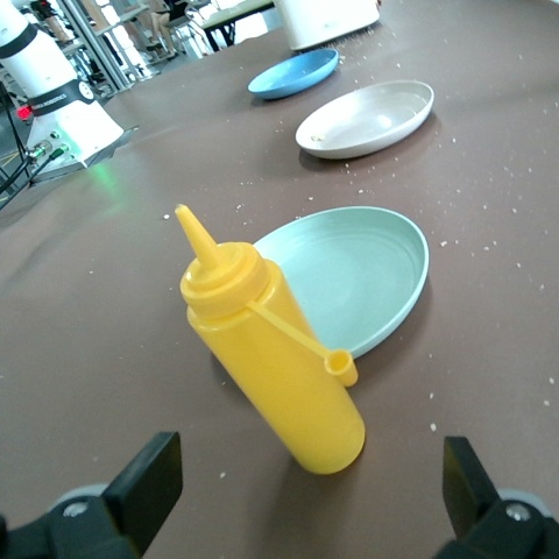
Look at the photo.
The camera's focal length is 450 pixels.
Operator: How much do I need to move up or down, in my own frame, to center the gripper on the mint-green plate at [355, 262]?
[a] up 5 cm
[b] down 5 cm
Robot: [a]
Operator: Gripper pointing at the yellow plastic squeeze bottle with under 3 cm of offset from its axis?
[a] Yes
[b] No
Robot: [b]
Operator: What's the left-right separation from the fingertips to the mint-green plate?
[a] left 2 cm
[b] right 2 cm
Robot: [b]
Operator: How far forward is the mint-green plate, measured from the fingertips along where the gripper points?
[a] 44 cm
[b] 15 cm
[c] 26 cm
Robot: [c]
Operator: Is the yellow plastic squeeze bottle still farther away than 1.4 cm along the line the tool tip is pointing?
[a] No
[b] Yes
Robot: [b]
